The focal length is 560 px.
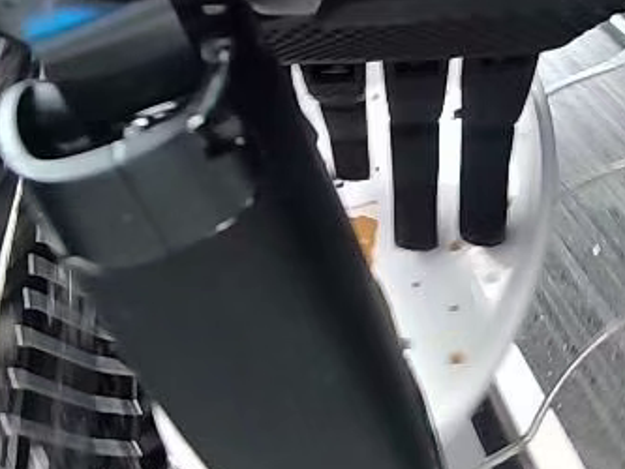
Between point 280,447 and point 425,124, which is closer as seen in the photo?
point 280,447

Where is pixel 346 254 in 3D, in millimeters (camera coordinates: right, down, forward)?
(4, 2, 64)

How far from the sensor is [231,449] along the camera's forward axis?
0.071m

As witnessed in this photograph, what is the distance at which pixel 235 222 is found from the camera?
2.19 inches

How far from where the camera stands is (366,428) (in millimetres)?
70

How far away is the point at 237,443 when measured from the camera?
0.070 m

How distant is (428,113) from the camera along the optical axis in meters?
0.133

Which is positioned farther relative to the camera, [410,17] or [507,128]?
[507,128]

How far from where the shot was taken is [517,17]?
7.3 cm

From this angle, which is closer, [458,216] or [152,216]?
[152,216]

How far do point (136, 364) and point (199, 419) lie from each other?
10 mm

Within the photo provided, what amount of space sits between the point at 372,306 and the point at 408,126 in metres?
0.079

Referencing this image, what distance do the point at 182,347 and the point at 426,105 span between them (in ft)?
0.292

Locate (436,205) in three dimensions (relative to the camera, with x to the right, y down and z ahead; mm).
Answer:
(33, -8, 149)

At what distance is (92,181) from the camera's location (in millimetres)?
52

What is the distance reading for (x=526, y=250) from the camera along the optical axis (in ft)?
0.454

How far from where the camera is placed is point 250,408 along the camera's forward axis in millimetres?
67

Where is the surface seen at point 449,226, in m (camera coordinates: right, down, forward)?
(0.038, -0.002, 0.155)

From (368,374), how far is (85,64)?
45 millimetres
